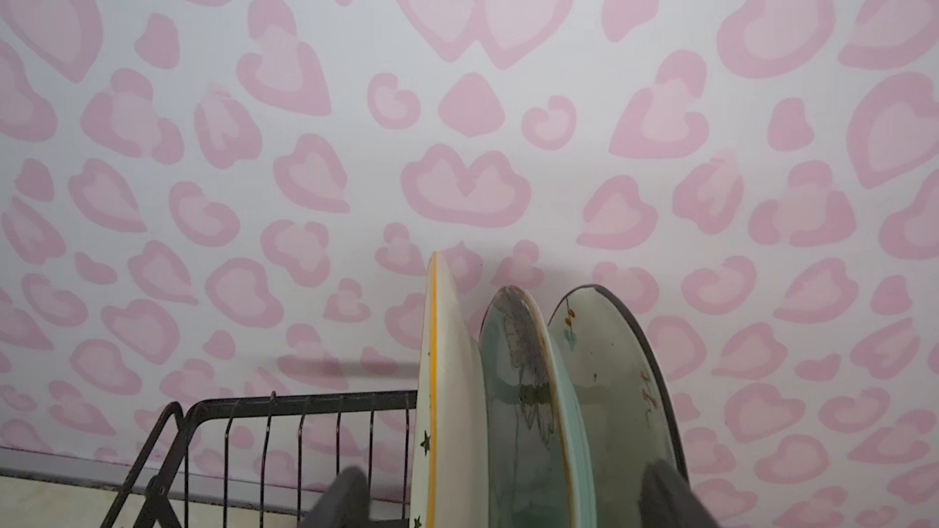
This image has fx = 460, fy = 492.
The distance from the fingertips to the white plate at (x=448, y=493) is 5.1 cm.
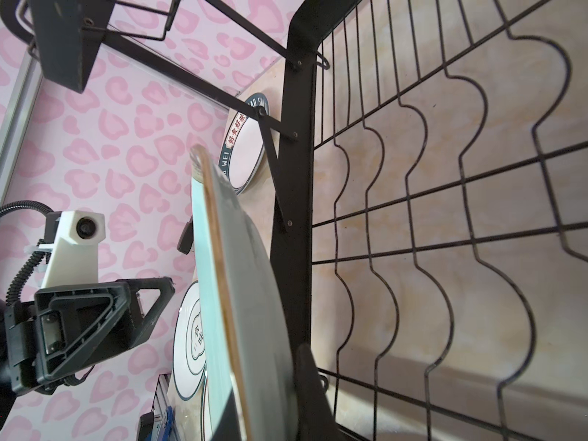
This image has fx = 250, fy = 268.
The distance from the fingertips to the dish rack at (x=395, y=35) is 29.0 cm.
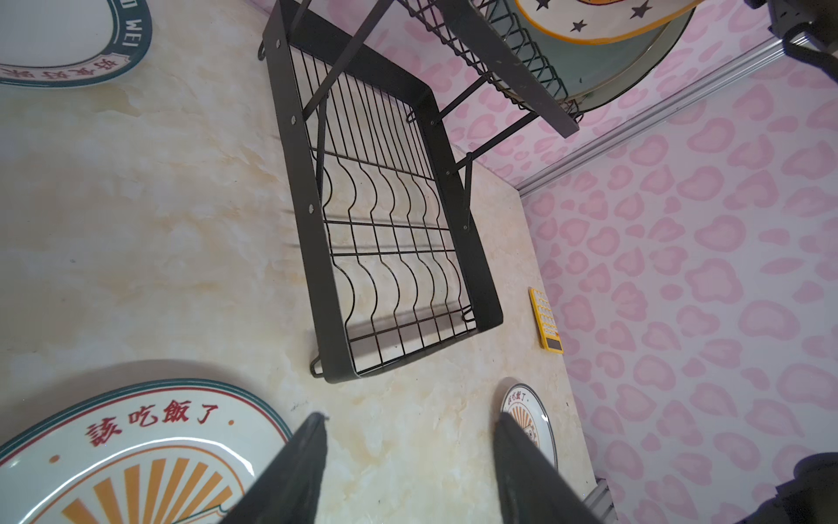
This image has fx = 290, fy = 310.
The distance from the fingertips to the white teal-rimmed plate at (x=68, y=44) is 38.3 cm.
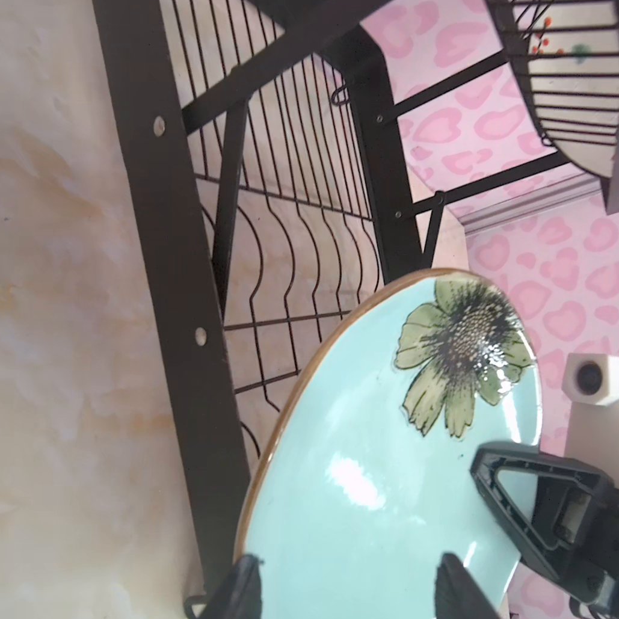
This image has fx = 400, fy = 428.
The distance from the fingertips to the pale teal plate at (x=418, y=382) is 10.0 cm.
